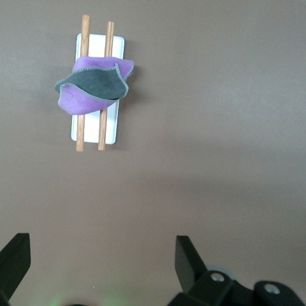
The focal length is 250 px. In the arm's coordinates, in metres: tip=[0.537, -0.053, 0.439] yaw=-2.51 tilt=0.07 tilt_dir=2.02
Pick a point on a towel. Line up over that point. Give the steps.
Towel: pixel (95, 89)
Where the gripper would land: (117, 152)
Error right in the picture ≈ -0.033 m
Error up in the picture ≈ 0.134 m
Picture right, in the arm's axes = (cos(yaw), sin(yaw)) = (cos(-2.51), sin(-2.51)) = (-0.807, -0.590)
Picture up, in the arm's axes = (-sin(yaw), cos(yaw)) = (0.590, -0.807)
Move = error right × picture right + error up × picture up = -0.033 × (-0.807, -0.590) + 0.134 × (0.590, -0.807) = (0.106, -0.089) m
New position = tip + move = (0.537, -0.053) + (0.106, -0.089) = (0.643, -0.142) m
Distance to move = √(0.106² + (-0.089)²) = 0.138 m
Lined up already (within 0.02 m)? 0.138 ≥ 0.02, so no
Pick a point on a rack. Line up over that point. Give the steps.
Rack: pixel (111, 131)
Where the gripper would land: (117, 152)
Error right in the picture ≈ -0.012 m
Error up in the picture ≈ 0.052 m
Picture right, in the arm's axes = (cos(yaw), sin(yaw)) = (cos(-2.51), sin(-2.51)) = (-0.807, -0.590)
Picture up, in the arm's axes = (-sin(yaw), cos(yaw)) = (0.590, -0.807)
Move = error right × picture right + error up × picture up = -0.012 × (-0.807, -0.590) + 0.052 × (0.590, -0.807) = (0.040, -0.035) m
New position = tip + move = (0.537, -0.053) + (0.040, -0.035) = (0.577, -0.088) m
Distance to move = √(0.040² + (-0.035)²) = 0.053 m
Lined up already (within 0.02 m)? 0.053 ≥ 0.02, so no
